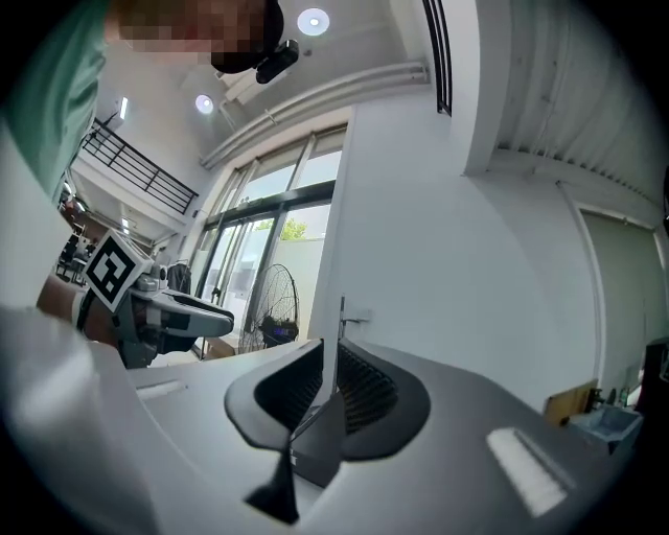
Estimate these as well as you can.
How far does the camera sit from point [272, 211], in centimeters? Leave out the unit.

201.7

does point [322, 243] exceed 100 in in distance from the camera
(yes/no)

No

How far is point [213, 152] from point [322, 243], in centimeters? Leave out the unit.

405.7

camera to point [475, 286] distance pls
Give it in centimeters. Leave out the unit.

70.7

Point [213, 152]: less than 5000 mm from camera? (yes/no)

Yes

